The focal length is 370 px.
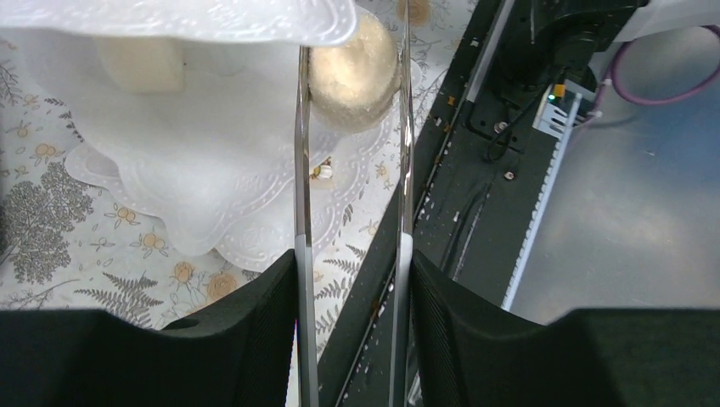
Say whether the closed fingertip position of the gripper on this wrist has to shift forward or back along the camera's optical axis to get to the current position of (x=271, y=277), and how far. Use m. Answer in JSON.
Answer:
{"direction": "back", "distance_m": 0.040}

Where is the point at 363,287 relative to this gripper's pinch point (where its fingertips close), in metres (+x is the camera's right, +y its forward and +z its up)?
(0.004, 0.222, -0.062)

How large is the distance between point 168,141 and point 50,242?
21.8cm

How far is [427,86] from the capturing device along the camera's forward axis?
1.341 feet

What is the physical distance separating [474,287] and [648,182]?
256 mm

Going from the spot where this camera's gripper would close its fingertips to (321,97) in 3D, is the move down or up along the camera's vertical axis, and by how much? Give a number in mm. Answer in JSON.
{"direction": "up", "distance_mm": 71}

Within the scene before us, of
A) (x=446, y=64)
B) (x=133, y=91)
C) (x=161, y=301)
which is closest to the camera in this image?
(x=133, y=91)

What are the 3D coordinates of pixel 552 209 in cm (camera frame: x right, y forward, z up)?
(21.4, 40.8, -0.3)

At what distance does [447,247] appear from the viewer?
15.23 inches

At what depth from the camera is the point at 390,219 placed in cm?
38.4

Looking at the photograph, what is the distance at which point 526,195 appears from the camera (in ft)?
1.32

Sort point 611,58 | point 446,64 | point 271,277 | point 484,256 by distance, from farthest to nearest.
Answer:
point 611,58
point 446,64
point 484,256
point 271,277

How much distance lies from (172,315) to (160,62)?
0.23 metres

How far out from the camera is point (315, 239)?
1.160 ft

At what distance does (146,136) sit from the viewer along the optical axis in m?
0.22

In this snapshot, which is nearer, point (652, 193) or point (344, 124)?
point (344, 124)

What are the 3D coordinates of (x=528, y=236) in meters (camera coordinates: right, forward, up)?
(0.183, 0.399, -0.031)

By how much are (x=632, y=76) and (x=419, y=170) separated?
30.1 cm

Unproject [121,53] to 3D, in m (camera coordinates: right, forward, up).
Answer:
(-0.136, 0.204, 0.087)

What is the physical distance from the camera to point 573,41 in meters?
0.30

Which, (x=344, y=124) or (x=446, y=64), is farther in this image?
(x=446, y=64)

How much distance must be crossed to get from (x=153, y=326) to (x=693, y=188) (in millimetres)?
621

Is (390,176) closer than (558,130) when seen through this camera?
Yes

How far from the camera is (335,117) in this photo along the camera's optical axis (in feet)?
0.58

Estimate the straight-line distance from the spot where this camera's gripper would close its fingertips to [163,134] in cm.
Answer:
15.4

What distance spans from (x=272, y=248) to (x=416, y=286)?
25.1 cm

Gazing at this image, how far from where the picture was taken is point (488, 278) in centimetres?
38.7
